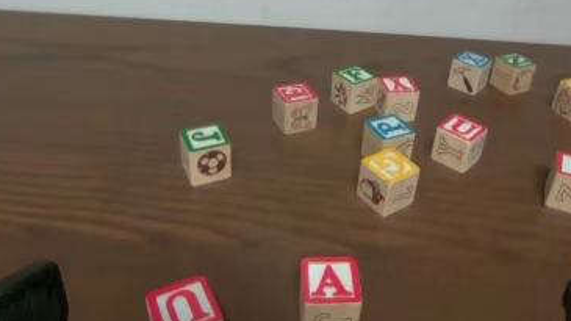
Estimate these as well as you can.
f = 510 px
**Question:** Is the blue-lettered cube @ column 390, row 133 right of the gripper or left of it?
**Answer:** Right

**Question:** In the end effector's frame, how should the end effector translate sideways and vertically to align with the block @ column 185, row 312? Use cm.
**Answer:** 6.0 cm to the left, then 12.1 cm down

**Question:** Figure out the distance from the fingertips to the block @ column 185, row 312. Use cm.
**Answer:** ~17.0 cm

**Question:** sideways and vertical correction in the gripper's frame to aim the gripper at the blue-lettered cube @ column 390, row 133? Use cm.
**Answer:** 5.8 cm to the right, then 10.9 cm down

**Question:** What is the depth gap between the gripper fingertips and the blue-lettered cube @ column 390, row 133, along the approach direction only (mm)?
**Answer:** ~261 mm

